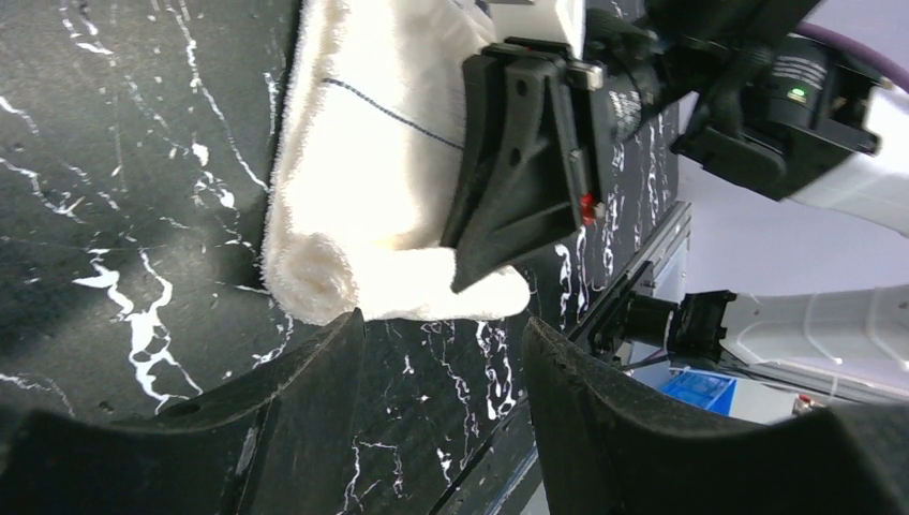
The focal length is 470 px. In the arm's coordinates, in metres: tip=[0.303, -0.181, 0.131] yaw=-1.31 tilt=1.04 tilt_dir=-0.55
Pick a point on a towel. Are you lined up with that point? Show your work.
Towel: at (364, 176)
Going straight down, the gripper lands at: (272, 271)
Gap right in the picture ~ 0.058 m
Gap up in the picture ~ 0.040 m
Picture right, in the arm's axes = (cos(yaw), sin(yaw)) = (cos(-1.31), sin(-1.31)) = (0.258, -0.966)
Picture up, in the arm's axes = (-sin(yaw), cos(yaw)) = (0.966, 0.258)
Move = gap right * picture right + gap up * picture up = 0.058 * (0.258, -0.966) + 0.040 * (0.966, 0.258) = (0.054, -0.046) m
New position = tip + move = (0.303, -0.181) + (0.054, -0.046) = (0.357, -0.227) m
Distance to move = sqrt(0.054**2 + (-0.046)**2) = 0.071 m
Lined up (within 0.02 m)? 0.071 >= 0.02, so no
